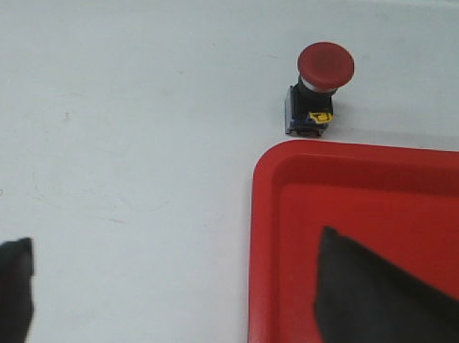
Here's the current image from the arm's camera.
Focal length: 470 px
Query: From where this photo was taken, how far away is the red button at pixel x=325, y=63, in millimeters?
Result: 329
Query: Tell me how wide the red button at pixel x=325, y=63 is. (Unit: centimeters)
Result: 4
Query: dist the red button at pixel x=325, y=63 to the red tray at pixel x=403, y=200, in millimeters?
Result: 125
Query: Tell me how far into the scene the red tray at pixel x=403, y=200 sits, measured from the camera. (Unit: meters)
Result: 0.36
